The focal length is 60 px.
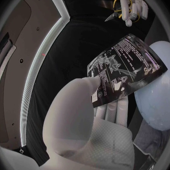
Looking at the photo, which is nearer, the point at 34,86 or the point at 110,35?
the point at 110,35

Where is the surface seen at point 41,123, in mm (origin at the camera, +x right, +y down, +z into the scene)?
(-852, 598, 777)

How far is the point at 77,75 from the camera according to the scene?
0.74 m

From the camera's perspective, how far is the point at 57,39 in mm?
1067

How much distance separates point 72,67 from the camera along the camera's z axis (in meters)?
0.79

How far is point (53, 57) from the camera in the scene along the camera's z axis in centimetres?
96.1

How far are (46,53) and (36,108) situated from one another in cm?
103.9

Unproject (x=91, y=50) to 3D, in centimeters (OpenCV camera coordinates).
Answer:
(10.2, -40.2, 75.4)

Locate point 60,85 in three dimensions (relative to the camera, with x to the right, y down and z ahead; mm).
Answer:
(-364, -3, 790)

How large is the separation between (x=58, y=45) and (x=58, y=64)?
428 mm

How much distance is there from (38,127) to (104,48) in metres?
1.74

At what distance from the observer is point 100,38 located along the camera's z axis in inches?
29.81

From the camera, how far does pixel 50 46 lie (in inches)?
41.95

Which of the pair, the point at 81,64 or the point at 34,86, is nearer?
the point at 81,64

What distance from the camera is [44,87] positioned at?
89.1 cm

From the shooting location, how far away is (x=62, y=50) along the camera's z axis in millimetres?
928

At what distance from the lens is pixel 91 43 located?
2.561 feet

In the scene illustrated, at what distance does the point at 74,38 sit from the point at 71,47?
0.601 ft

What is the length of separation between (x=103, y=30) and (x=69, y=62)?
741mm

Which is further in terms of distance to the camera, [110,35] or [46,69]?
[46,69]

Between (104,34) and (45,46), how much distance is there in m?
1.25
